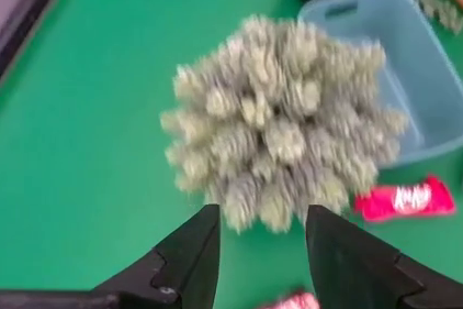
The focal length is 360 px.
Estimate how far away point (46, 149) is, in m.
0.34
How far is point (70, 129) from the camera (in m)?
0.35
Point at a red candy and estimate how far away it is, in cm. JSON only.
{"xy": [422, 199], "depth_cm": 28.2}
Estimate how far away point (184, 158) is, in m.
0.23
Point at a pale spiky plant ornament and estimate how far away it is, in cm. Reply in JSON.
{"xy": [281, 124], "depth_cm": 19.4}
